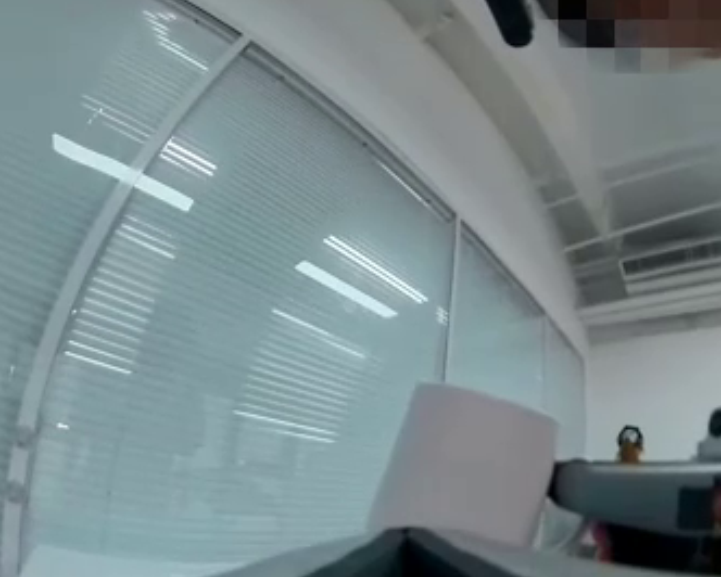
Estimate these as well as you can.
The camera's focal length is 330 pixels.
Can you measure the point at column 418, row 363 to the point at column 344, row 213? Answer in meters. Return JSON.
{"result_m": 0.62}

Work out whether the point at column 672, row 283 or the point at column 344, row 213 is the more distant one. Return JSON.
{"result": "point at column 672, row 283"}

which one closer to camera, the point at column 509, row 172 or the point at column 472, row 328? Return JSON.
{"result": "point at column 472, row 328"}

Could you check which is nearer to the camera, the point at column 587, row 330 or the point at column 418, row 363? Return JSON.
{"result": "point at column 418, row 363"}

Kindly provide the distance between the point at column 587, row 330 and the point at column 672, row 283. Answer in meters. Return JSON.
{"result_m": 1.08}

